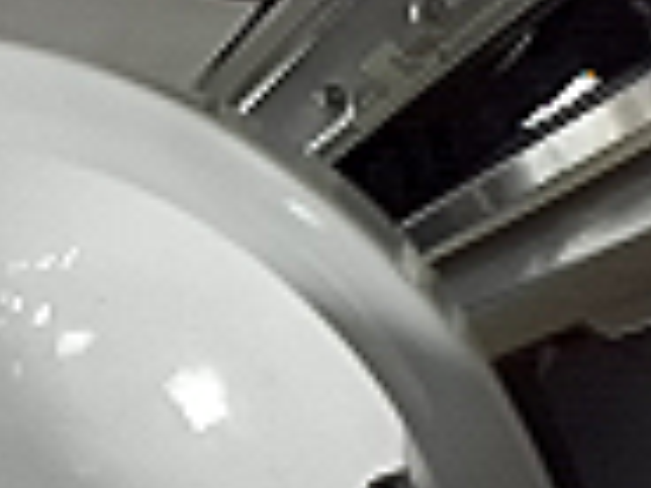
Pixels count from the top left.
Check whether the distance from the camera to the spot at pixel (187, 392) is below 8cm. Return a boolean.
False
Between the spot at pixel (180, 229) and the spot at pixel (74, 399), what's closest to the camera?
The spot at pixel (180, 229)
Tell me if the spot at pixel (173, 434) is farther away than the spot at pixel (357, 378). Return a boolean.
True
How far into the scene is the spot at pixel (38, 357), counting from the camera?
About 16.9cm
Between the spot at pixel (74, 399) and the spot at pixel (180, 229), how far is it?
About 6.1cm
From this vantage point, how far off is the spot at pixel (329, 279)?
About 11.2cm
